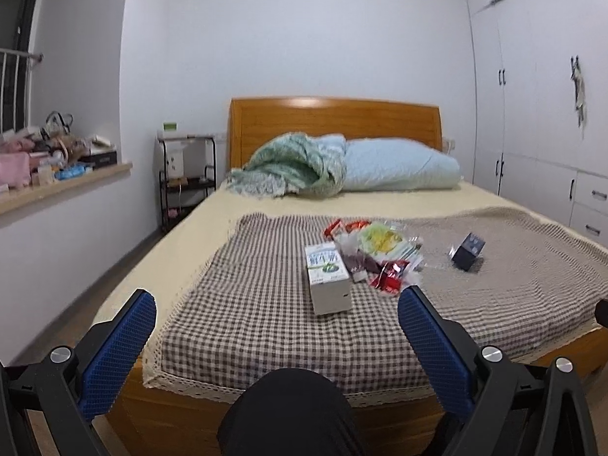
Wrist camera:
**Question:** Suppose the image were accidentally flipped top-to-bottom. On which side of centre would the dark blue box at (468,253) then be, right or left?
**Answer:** right

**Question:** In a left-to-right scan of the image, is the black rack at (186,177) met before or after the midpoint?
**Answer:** before

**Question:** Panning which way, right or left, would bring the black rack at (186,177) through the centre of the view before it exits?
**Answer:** left

